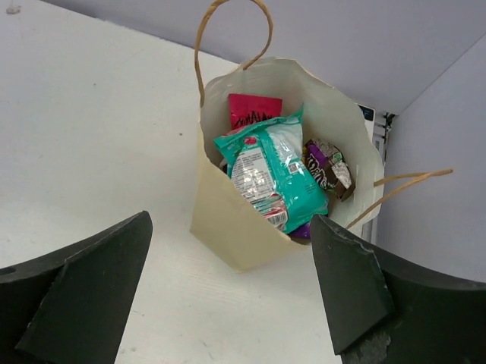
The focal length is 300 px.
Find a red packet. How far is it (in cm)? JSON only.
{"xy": [255, 112], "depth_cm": 38.9}
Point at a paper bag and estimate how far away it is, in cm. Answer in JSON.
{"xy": [215, 205], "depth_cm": 33.9}
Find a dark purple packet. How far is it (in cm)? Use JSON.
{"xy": [326, 167], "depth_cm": 37.4}
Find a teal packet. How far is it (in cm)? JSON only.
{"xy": [269, 177], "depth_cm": 36.4}
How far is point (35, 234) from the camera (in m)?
0.483
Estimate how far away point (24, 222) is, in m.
0.488
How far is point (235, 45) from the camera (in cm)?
64.6
